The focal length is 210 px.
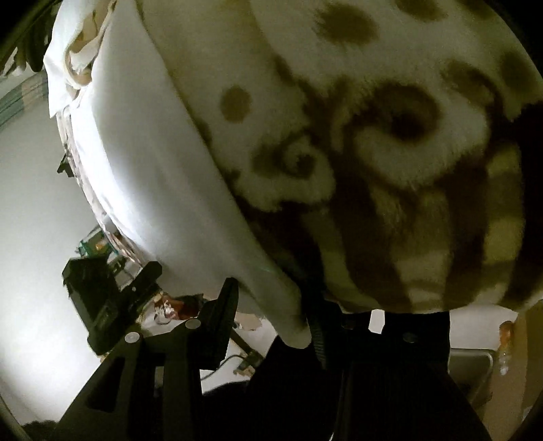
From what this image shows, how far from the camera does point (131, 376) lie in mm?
45

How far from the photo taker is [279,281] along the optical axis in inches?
3.97

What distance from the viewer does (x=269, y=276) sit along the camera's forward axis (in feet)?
0.33

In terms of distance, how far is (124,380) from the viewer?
0.04 meters
